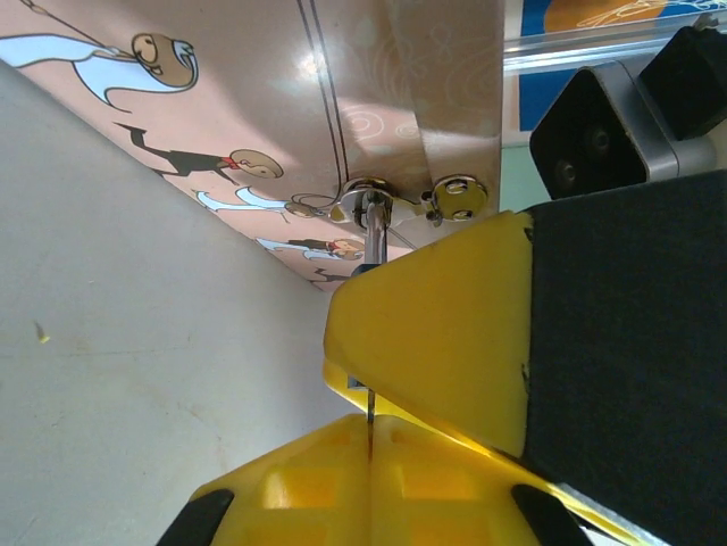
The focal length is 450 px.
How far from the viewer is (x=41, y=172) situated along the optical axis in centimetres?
8.6

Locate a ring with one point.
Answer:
[361, 196]

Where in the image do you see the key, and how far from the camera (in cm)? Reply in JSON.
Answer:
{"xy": [373, 237], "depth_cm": 10.6}

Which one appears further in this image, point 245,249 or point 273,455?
point 245,249

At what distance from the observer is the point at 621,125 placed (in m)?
0.118

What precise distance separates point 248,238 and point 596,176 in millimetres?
115

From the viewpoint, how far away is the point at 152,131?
0.091 m

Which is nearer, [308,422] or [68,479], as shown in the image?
[68,479]

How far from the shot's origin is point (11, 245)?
8.1cm

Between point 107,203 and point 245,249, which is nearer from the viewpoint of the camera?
point 107,203

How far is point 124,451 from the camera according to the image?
105 mm

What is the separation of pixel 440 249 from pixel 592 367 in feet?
0.089

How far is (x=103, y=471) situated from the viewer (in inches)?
3.91

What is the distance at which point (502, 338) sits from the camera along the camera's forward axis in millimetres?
60

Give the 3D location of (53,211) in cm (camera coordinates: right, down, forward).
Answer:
(-6.2, -1.2, 8.9)

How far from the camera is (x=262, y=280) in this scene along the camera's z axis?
171mm

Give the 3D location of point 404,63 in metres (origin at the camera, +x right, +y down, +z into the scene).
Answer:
(0.006, -0.030, 0.063)

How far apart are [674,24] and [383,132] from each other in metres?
0.825

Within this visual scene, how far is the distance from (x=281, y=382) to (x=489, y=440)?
0.450ft
